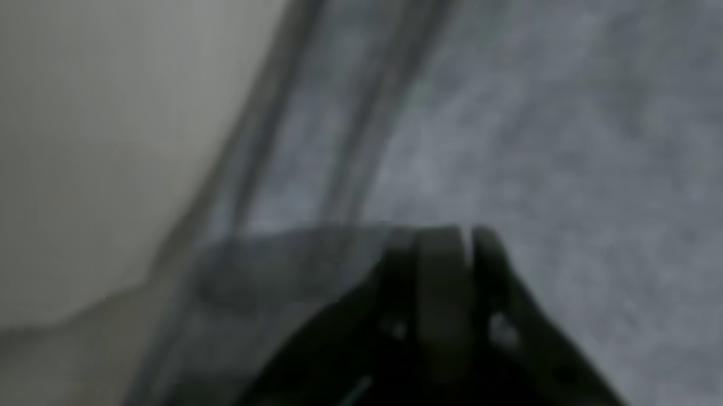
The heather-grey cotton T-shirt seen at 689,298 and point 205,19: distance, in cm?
~10.7 cm.
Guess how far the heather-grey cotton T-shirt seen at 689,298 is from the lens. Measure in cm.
~13.5 cm.
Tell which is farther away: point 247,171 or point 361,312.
Point 247,171.
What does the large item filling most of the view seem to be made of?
Soft woven or knitted fabric
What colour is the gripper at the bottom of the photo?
Black
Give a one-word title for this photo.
Fabric
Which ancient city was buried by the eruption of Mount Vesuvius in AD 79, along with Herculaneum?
The Roman city of Pompeii was buried by the eruption.
